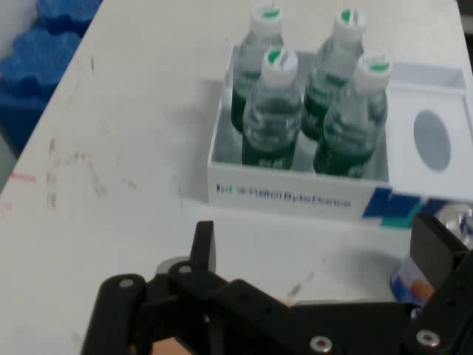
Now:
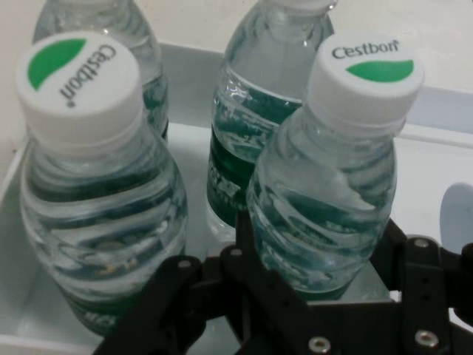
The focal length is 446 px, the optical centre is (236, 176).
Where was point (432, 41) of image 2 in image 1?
[429, 37]
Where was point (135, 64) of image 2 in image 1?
[296, 57]
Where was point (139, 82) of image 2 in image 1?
[297, 62]
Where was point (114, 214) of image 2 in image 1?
[283, 109]
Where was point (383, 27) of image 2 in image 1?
[397, 30]
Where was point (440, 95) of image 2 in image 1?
[421, 68]
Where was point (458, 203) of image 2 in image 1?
[425, 119]
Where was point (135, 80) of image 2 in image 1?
[297, 61]
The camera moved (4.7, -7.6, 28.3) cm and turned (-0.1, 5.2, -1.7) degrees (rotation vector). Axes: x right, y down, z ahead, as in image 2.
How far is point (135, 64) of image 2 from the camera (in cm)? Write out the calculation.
Match in image 1: (296, 57)
Lens distortion: small
Without the rotation = (296, 57) rotated by (0.1, -5.2, 1.7) degrees = (259, 58)
Parallax in x = 259 - 135 = 124 px
Pixels from centre = 259 - 236 = 23 px
Depth = (focal length · move right - pixels from centre · move ahead) / parallax = (446 · 4.7 - 23 · 28.3) / 124 = (2096.2 - 650.9) / 124 = 1445.3 / 124 = 11.7 cm
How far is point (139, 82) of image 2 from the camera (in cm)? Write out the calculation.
Match in image 1: (297, 62)
Lens distortion: small
Without the rotation = (297, 62) rotated by (0.1, -5.2, 1.7) degrees = (260, 63)
Parallax in x = 260 - 139 = 121 px
Pixels from centre = 260 - 236 = 24 px
Depth = (focal length · move right - pixels from centre · move ahead) / parallax = (446 · 4.7 - 24 · 28.3) / 121 = (2096.2 - 679.2) / 121 = 1417 / 121 = 11.7 cm
